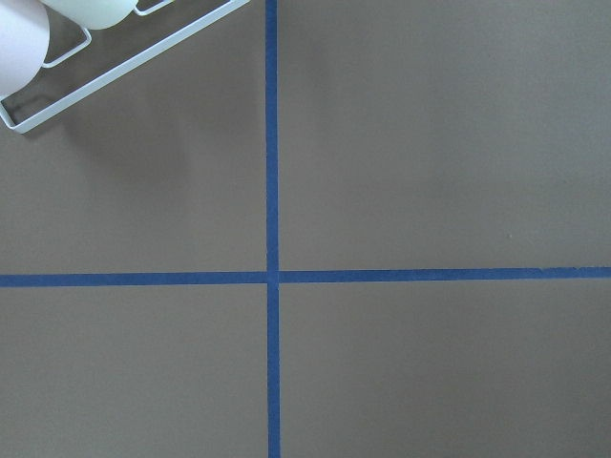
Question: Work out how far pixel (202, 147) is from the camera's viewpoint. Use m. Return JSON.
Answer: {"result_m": 0.366}

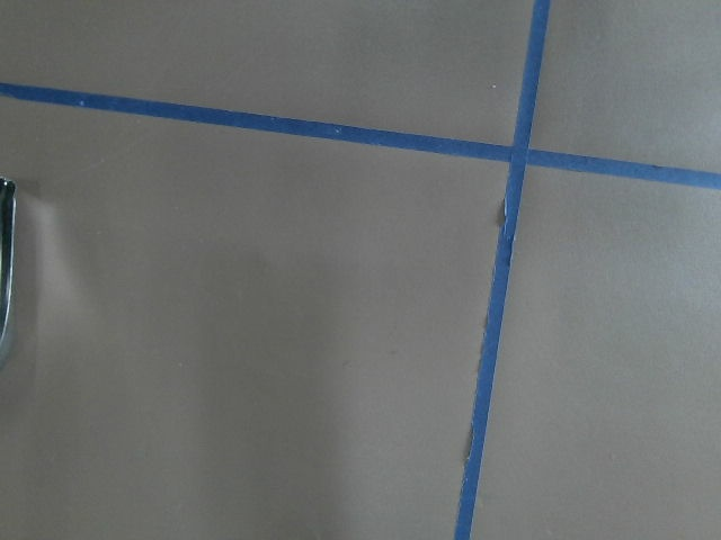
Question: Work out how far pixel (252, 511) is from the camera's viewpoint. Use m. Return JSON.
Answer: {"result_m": 0.350}

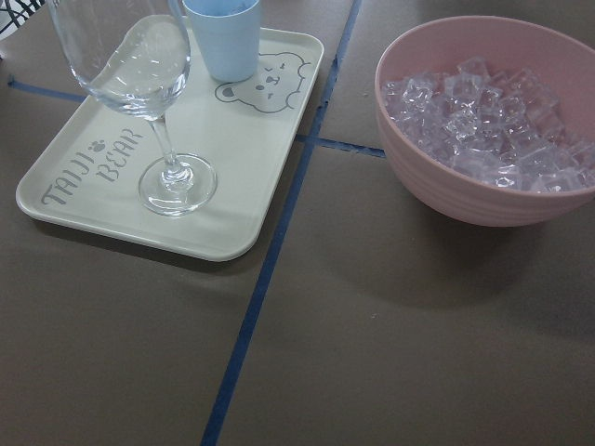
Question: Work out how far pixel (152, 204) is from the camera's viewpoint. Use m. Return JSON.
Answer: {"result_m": 0.380}

